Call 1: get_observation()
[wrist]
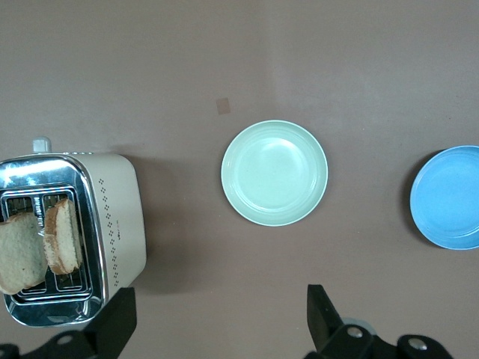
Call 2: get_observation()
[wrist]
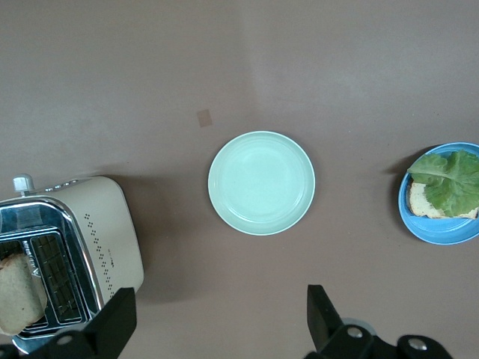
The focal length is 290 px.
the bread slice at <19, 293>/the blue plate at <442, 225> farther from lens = The blue plate
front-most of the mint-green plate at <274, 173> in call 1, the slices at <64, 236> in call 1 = The slices
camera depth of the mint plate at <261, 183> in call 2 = 55.8 cm
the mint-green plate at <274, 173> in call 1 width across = 19.9 cm
